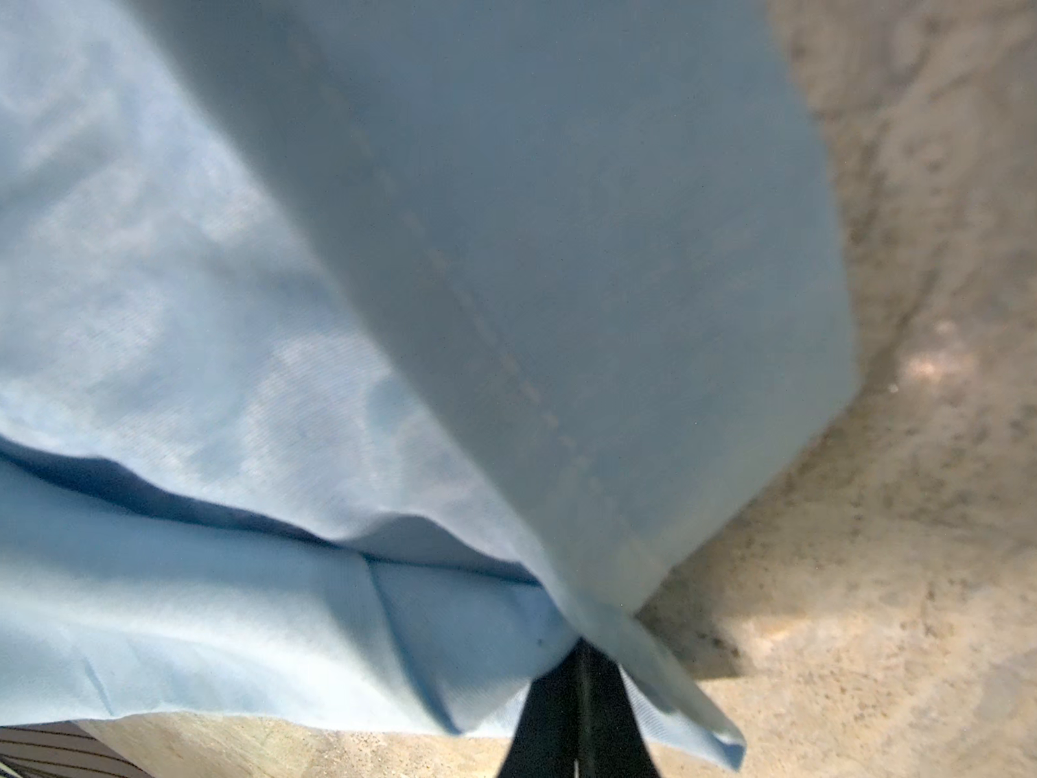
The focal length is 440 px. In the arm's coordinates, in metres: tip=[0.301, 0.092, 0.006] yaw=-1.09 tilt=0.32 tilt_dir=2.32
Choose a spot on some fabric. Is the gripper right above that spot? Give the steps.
Fabric: at (343, 374)
Where the gripper would land: (573, 617)
Error right in the picture ≈ -0.034 m
Error up in the picture ≈ 0.058 m
Picture right, in the arm's axes = (cos(yaw), sin(yaw)) = (cos(-1.09), sin(-1.09)) = (0.462, -0.887)
Picture up, in the arm's axes = (-sin(yaw), cos(yaw)) = (0.887, 0.462)
Move = error right × picture right + error up × picture up = -0.034 × (0.462, -0.887) + 0.058 × (0.887, 0.462) = (0.036, 0.057) m
Goal = tip + move = (0.301, 0.092) + (0.036, 0.057) = (0.337, 0.149) m
Distance to move = √(0.036² + 0.057²) = 0.067 m
Lined up (within 0.02 m)? 0.067 ≥ 0.02, so no
